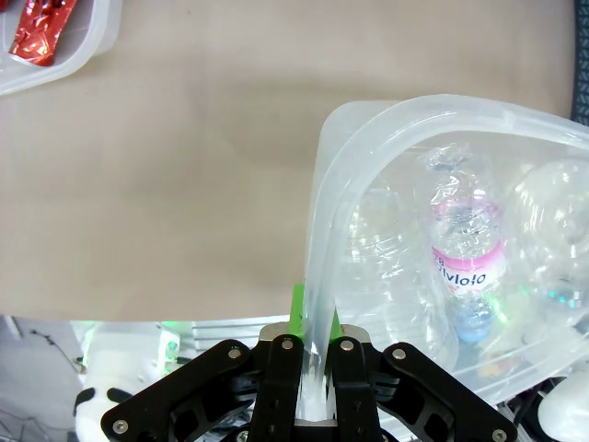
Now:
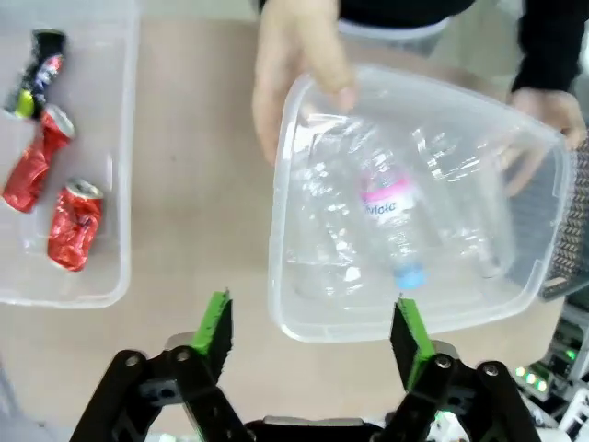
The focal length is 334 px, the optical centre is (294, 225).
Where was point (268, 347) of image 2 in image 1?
[304, 181]
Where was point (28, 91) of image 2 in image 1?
out of view
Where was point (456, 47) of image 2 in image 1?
out of view
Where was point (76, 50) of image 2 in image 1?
out of view
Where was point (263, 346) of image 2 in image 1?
[297, 179]
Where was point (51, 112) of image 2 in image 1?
out of view
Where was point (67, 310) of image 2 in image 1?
[34, 142]
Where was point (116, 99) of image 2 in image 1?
out of view
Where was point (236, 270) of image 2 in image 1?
[263, 60]
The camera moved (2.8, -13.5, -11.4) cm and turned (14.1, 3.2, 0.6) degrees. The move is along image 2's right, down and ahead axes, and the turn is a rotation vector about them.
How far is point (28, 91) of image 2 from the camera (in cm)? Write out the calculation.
Match in image 1: out of view, so can't triangulate
Estimated depth ≈ 27.6 cm
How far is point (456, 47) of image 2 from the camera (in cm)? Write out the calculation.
Match in image 1: out of view, so can't triangulate
Estimated depth ≈ 126.8 cm
